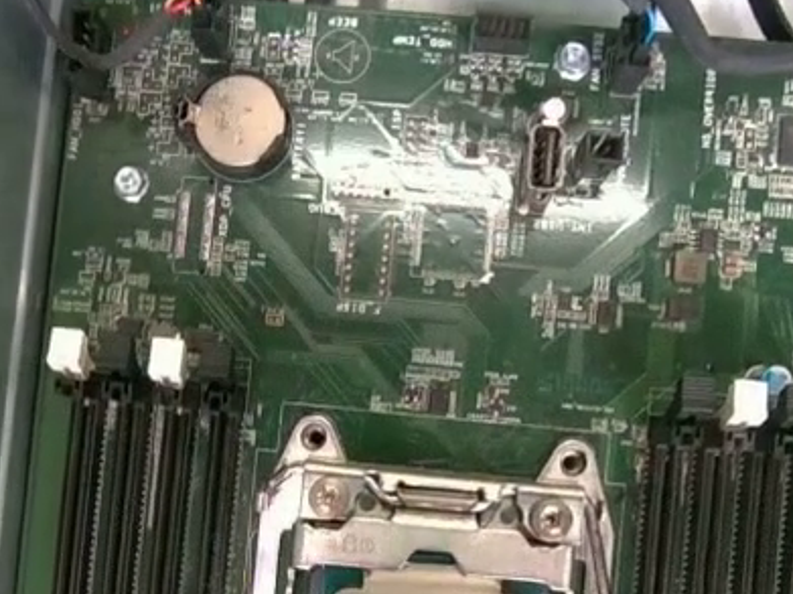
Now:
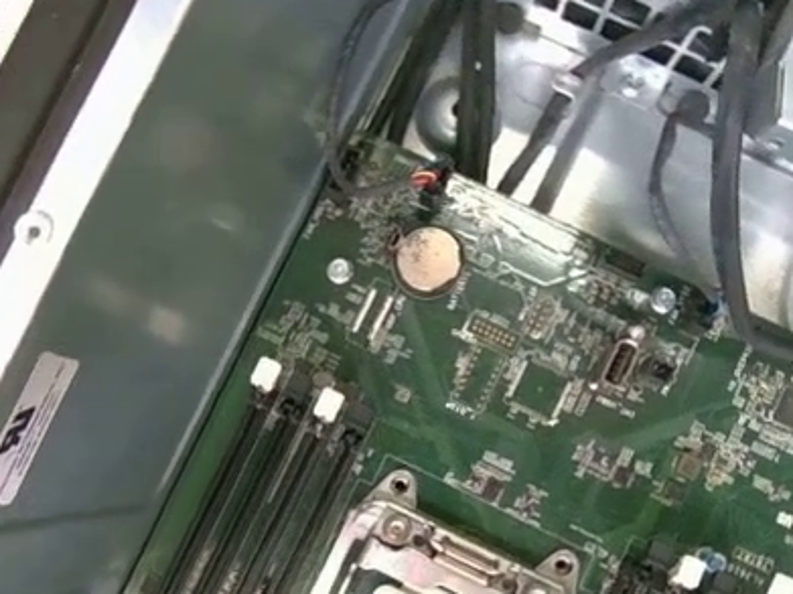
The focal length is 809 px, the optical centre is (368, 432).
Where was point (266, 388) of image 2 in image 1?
[76, 370]
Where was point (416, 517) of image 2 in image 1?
[351, 472]
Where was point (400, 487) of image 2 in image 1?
[316, 439]
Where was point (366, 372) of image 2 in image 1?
[215, 304]
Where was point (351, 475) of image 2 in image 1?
[245, 448]
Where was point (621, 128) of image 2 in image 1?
out of view
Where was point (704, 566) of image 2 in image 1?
[765, 388]
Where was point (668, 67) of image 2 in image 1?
out of view
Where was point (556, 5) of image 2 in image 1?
out of view
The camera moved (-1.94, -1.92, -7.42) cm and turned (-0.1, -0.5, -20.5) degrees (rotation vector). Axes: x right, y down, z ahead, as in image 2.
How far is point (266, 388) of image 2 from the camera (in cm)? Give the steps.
In image 1: (76, 370)
Lens distortion: small
Without the rotation = (76, 370) rotated by (0.1, 0.5, 20.5) degrees = (124, 272)
Disparity in x = 124 − 266 = -142 px
Pixels from centre = 124 − 368 = -244 px
Depth = (focal length × move right − pixels from centre × move ahead) ÷ disparity = (809 × (-1.94) − (-244) × (-7.42)) ÷ (-142) = (-1569.46 − 1810.48) ÷ (-142) = -3379.94 ÷ (-142) = 23.8 cm
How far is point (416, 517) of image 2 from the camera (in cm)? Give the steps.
In image 1: (351, 472)
Lens distortion: small
Without the rotation = (351, 472) rotated by (0.1, 0.5, 20.5) degrees = (345, 463)
Disparity in x = 345 − 416 = -71 px
Pixels from centre = 345 − 368 = -23 px
Depth = (focal length × move right − pixels from centre × move ahead) ÷ disparity = (809 × (-1.94) − (-23) × (-7.42)) ÷ (-71) = (-1569.46 − 170.66) ÷ (-71) = -1740.12 ÷ (-71) = 24.5 cm
